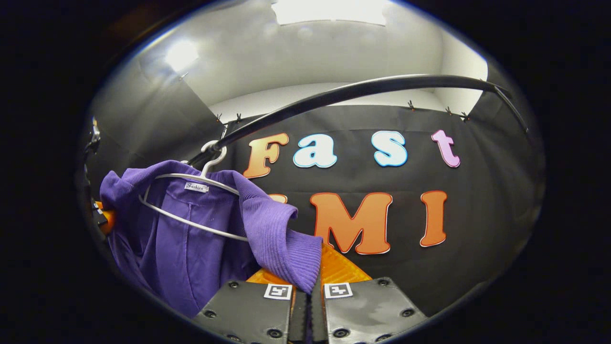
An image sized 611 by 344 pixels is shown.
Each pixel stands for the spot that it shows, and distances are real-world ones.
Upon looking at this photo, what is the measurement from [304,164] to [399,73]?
2055mm

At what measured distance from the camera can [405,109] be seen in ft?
2.634

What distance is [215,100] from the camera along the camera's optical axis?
2.076 metres

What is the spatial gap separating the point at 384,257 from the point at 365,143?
63.3 cm

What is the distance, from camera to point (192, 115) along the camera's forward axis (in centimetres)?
82.4

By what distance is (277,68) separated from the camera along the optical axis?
1.567m

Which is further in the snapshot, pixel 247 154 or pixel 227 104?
pixel 227 104

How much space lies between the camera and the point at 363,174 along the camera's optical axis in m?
0.674

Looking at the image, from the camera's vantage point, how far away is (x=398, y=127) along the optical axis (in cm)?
74.7

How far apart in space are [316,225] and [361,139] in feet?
1.783

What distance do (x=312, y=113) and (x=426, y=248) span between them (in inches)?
43.29

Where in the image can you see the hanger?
(190, 222)

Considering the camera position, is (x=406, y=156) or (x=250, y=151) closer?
(x=406, y=156)

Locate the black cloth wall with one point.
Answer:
(478, 267)

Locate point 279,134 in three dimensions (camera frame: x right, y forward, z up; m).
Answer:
(-0.177, 0.935, 0.299)

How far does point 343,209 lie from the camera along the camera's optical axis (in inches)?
24.62

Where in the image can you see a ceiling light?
[329,11]

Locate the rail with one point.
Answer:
(357, 89)

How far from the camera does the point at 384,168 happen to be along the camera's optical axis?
0.660 meters

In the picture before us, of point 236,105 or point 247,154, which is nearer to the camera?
point 247,154

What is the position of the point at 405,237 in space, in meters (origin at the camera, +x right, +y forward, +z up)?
(0.425, 0.508, -0.298)
